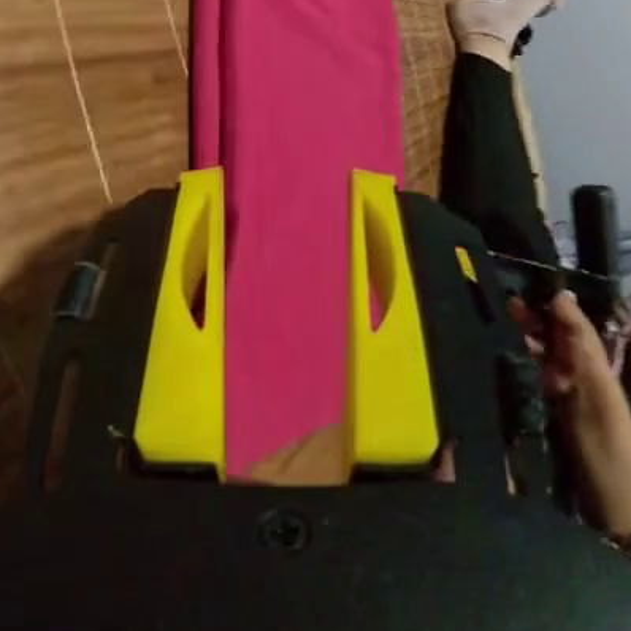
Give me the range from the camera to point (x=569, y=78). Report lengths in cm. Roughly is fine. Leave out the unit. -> 181
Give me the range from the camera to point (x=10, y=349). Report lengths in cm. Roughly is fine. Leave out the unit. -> 16
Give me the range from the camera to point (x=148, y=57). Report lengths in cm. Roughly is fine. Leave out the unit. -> 20
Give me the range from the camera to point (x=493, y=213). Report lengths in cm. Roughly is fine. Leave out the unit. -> 58
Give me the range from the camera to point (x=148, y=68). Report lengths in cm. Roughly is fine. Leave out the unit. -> 20
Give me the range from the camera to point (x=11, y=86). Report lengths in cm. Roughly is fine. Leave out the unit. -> 14
